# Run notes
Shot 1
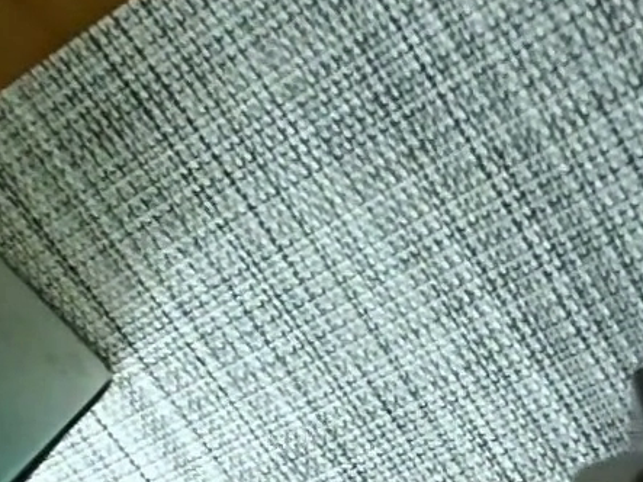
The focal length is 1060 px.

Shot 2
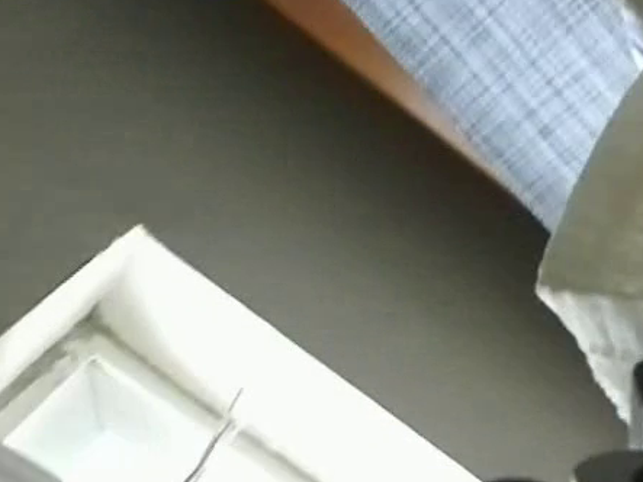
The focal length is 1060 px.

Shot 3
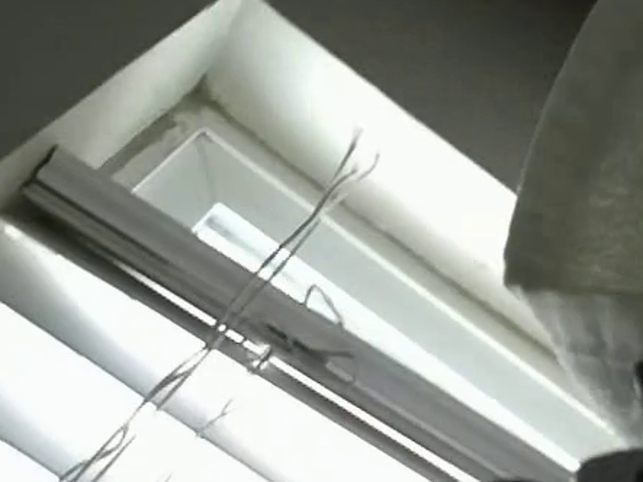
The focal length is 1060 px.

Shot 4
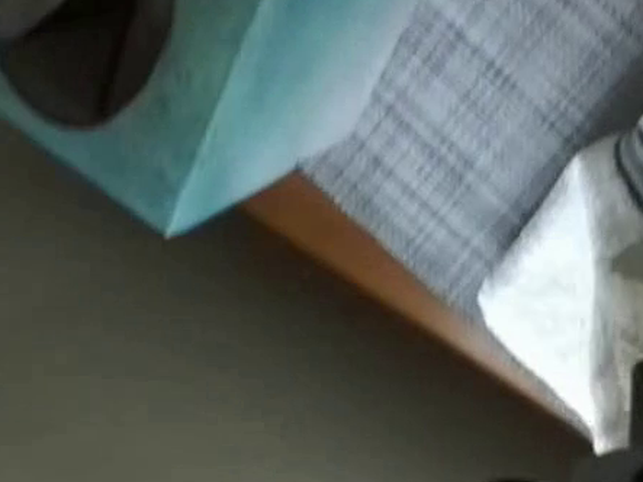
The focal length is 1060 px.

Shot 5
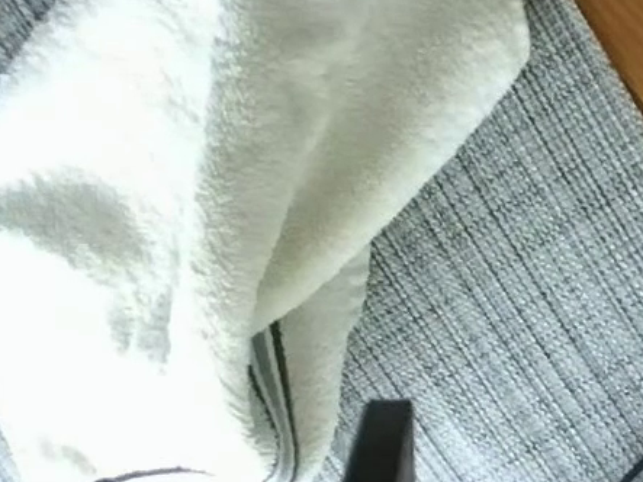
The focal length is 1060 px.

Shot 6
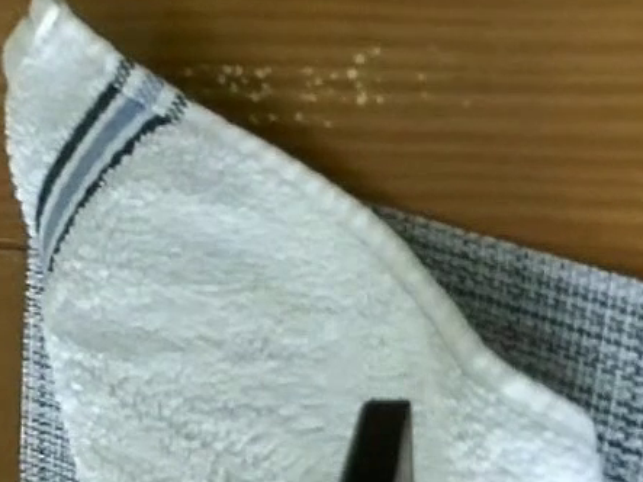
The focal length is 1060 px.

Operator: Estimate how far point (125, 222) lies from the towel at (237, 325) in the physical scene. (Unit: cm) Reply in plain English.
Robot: The distance of the towel at (237, 325) from point (125, 222) is about 3.5 centimeters.
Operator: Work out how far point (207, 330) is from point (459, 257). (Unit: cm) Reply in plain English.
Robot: In the real scene, point (207, 330) and point (459, 257) are separated by 5.5 centimeters, point to point.
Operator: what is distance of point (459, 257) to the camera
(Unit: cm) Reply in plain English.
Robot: In this image, the depth of point (459, 257) is roughly 22.2 centimeters.
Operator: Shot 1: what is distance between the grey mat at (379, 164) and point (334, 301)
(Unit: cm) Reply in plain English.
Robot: Measured in 3D, the distance from the grey mat at (379, 164) to point (334, 301) is 3.3 centimeters.
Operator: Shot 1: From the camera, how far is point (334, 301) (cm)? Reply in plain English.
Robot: The depth at point (334, 301) is 23.5 centimeters.
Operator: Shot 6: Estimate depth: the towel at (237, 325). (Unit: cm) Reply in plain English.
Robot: The z-distance from the camera to the towel at (237, 325) is 22.8 centimeters.
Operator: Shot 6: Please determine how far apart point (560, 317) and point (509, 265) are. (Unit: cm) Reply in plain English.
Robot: Point (560, 317) and point (509, 265) sit about 1.5 centimeters from each other.
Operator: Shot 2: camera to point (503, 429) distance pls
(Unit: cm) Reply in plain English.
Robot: Measured from the camera, point (503, 429) is 56.1 centimeters away.
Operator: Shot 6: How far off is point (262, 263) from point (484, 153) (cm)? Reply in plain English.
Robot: As the crow flies, point (484, 153) to point (262, 263) is 5.3 centimeters.
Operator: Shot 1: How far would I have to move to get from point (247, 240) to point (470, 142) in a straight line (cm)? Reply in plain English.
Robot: The estimated distance from point (470, 142) to point (247, 240) is 5.4 centimeters.
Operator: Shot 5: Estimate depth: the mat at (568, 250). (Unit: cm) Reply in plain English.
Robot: From where the picture was taken, the mat at (568, 250) is about 39.0 centimeters away.
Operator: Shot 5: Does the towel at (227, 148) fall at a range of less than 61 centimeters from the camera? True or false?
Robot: true
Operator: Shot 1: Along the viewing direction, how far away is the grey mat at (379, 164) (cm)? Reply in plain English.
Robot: The grey mat at (379, 164) appears at a camera distance of 22.1 centimeters.
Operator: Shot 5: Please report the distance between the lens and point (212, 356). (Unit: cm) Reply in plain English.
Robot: The z-distance from the camera to point (212, 356) is 35.1 centimeters.
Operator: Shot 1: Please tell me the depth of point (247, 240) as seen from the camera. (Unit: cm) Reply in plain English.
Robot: Point (247, 240) lies at roughly 23.6 centimeters from the camera.
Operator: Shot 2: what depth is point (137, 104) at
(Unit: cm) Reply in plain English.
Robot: Point (137, 104) is at a depth of 58.3 centimeters.
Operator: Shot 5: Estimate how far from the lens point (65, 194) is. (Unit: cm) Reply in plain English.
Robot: In camera coordinates, point (65, 194) has a depth of 39.6 centimeters.
